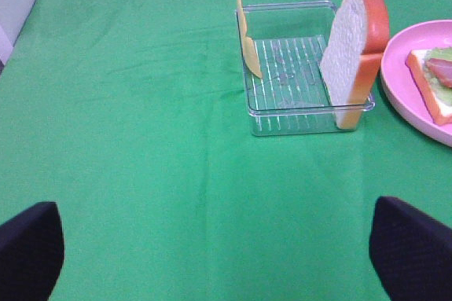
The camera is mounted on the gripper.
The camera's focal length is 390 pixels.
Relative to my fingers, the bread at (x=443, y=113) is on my right.
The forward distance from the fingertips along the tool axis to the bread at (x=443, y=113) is 30 cm.
